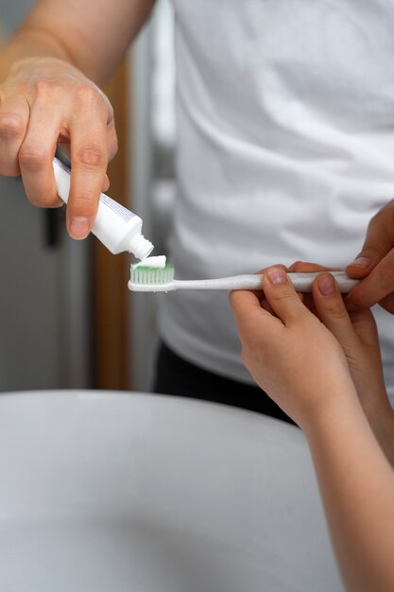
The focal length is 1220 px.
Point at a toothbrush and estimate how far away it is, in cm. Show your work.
Location: (223, 283)
Edge pixels: (130, 279), (357, 283)
Span in pixels = sqrt((357 - 130)^2 + (283 - 279)^2) = 227 px
Real span: about 16.2 cm
Depth = focal length * real span / span in pixels = 1220 * 16.2 / 227 = 87.1 cm
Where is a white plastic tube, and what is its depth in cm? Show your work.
Location: (109, 219)
Edge pixels: (53, 167), (147, 254)
Span in pixels = sqrt((147 - 53)^2 + (254 - 167)^2) = 128 px
Real span: about 8.6 cm
Depth = focal length * real span / span in pixels = 1220 * 8.6 / 128 = 82.0 cm
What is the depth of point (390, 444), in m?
0.87
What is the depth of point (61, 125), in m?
0.85
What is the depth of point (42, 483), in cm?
94.7
